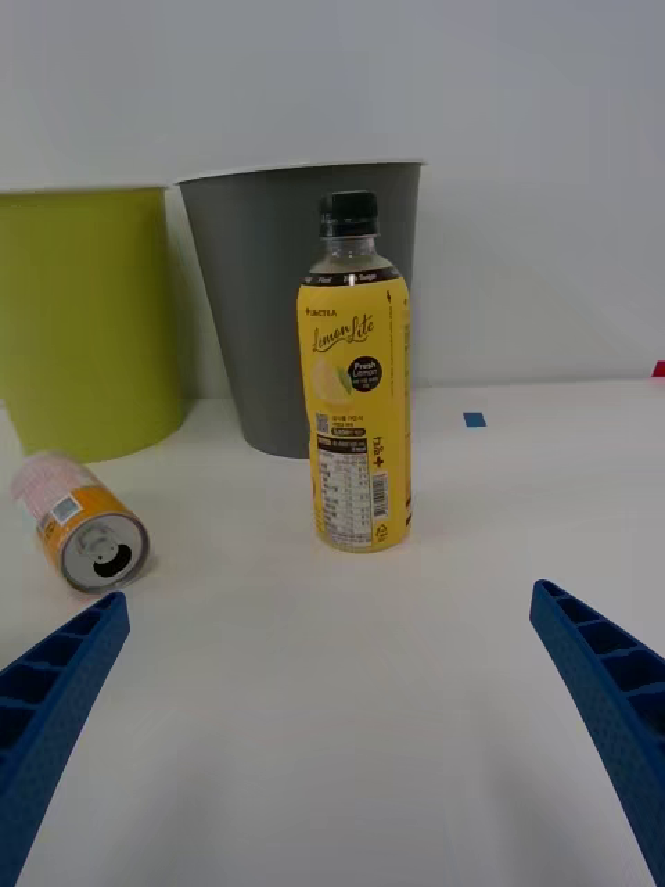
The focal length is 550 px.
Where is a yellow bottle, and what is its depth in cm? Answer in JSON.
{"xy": [356, 404], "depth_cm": 30.0}
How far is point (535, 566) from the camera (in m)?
0.319
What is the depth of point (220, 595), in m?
0.315
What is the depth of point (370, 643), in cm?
27.3
